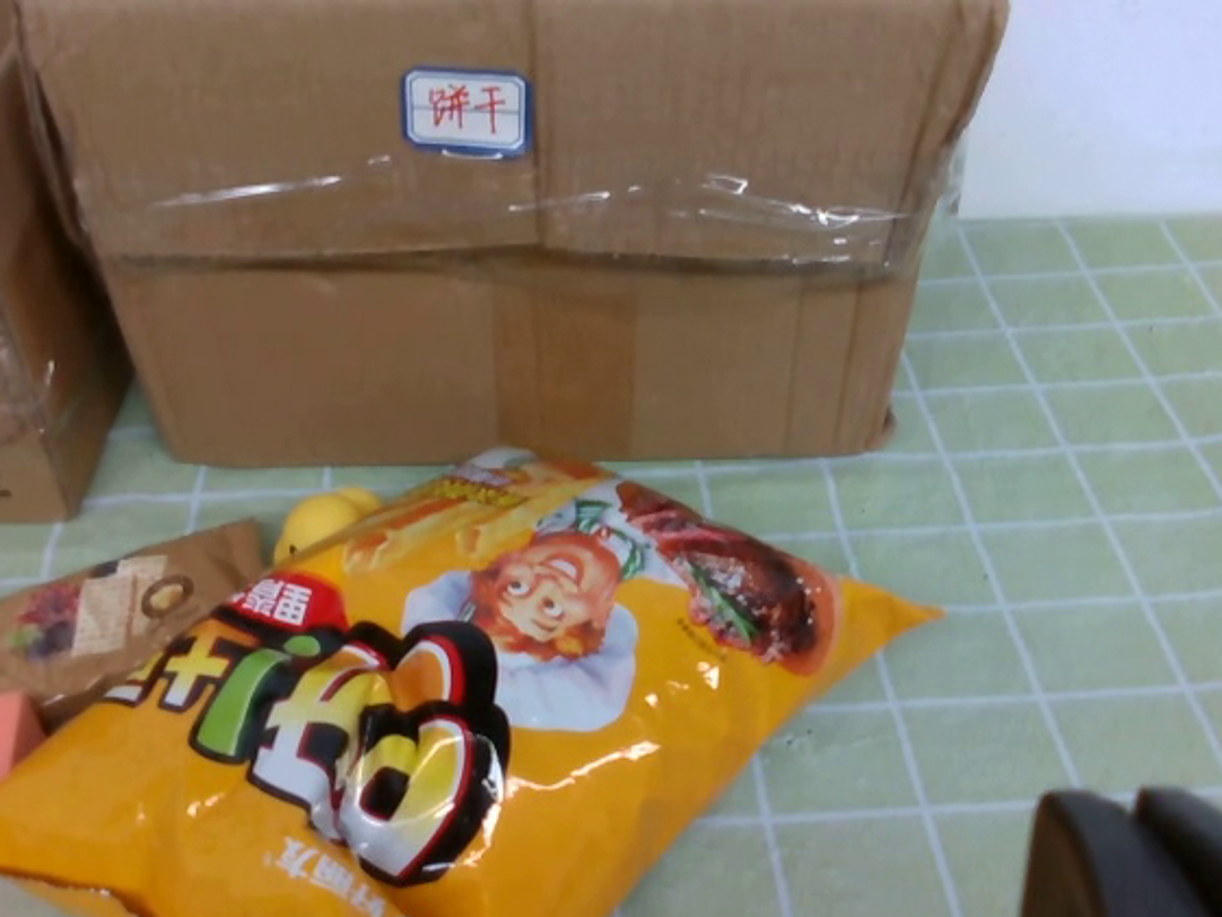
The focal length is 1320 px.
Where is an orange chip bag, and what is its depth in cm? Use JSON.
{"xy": [375, 798], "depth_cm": 32.8}
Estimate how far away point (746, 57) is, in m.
0.395
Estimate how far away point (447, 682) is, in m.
0.347
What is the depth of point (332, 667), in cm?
34.7
